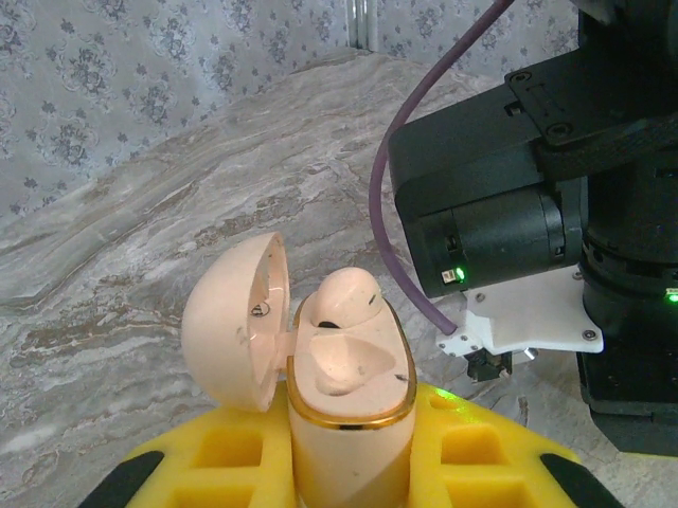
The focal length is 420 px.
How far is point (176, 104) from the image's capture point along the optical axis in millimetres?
565

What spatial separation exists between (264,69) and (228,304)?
678 millimetres

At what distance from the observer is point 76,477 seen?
253 millimetres

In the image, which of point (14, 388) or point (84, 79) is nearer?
point (14, 388)

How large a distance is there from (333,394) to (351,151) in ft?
1.47

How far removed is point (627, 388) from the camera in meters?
0.18

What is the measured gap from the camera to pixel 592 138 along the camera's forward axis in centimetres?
11.8

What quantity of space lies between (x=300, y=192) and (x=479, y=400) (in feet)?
0.89

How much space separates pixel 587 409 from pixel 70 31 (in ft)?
1.93

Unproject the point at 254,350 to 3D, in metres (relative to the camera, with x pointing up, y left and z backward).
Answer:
(-0.015, 0.014, -0.063)

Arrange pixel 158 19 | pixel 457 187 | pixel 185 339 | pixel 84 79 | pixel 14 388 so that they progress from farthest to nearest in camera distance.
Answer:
pixel 158 19
pixel 84 79
pixel 14 388
pixel 457 187
pixel 185 339

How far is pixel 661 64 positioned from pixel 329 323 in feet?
0.35

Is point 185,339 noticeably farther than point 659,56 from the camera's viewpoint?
No

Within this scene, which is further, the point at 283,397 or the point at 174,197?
the point at 174,197

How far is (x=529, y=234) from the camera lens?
0.14 m

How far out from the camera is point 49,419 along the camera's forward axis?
281 mm

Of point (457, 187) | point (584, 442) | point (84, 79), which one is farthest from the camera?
point (84, 79)

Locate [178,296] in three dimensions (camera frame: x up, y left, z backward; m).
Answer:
(-0.036, 0.140, -0.351)

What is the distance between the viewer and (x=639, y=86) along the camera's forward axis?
0.12 metres

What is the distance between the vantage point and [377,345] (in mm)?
75

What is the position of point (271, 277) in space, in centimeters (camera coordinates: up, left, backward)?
(-0.5, 1.7, -9.7)

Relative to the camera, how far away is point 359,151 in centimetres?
49.0

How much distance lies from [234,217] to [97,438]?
0.22 metres
